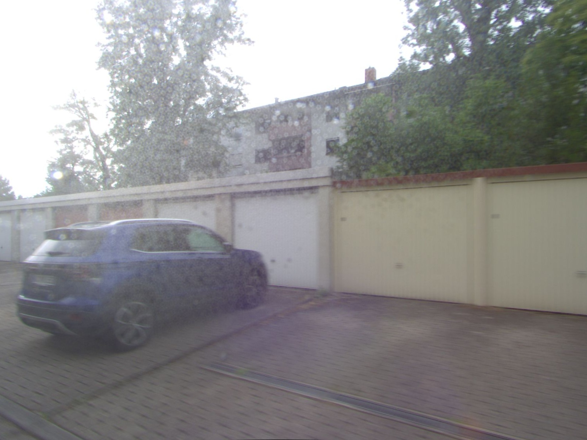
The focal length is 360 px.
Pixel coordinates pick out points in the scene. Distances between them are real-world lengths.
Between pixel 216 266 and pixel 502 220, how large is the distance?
202 inches

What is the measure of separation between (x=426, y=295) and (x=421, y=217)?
1462 millimetres

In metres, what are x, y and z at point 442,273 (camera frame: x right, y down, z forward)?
(2.82, 0.98, 6.98)

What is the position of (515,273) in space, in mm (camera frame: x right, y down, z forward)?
(3839, 891, 6411)

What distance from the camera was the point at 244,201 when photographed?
9.26 meters

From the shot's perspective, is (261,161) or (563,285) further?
(261,161)

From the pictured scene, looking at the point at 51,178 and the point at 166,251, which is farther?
the point at 51,178

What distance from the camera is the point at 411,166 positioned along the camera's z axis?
1270cm

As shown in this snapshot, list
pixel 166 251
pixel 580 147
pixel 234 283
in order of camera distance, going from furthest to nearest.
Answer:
pixel 580 147, pixel 234 283, pixel 166 251

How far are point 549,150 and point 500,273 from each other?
23.5ft

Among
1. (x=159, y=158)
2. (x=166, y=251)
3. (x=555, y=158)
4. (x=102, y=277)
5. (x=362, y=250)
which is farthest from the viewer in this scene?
(x=159, y=158)

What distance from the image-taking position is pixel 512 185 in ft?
21.3

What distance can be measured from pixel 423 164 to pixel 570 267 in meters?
6.15

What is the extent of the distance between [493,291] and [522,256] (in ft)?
2.43

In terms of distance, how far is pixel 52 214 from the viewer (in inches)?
541

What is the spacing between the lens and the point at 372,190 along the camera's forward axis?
25.3 ft

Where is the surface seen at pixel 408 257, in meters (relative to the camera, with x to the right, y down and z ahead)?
(2.30, 0.72, 7.32)

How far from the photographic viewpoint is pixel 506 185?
257 inches

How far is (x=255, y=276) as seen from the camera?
6537 millimetres

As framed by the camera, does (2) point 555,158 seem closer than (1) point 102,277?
No

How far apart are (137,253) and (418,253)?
5.22 metres

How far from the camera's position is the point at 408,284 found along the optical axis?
7.28 metres

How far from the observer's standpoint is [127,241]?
442 cm
